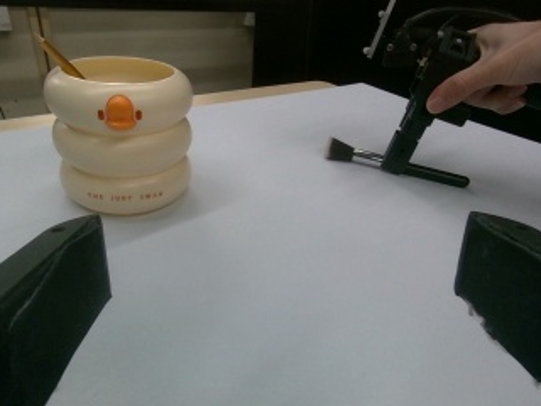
The z-distance from the camera to point (457,60) is 31 centimeters.
The photo places point (168,181) at a depth of 27 centimeters.
From the lens, point (127,335) is about 19 centimeters away.
Judging by eye, point (146,142) is 24 centimeters from the camera.
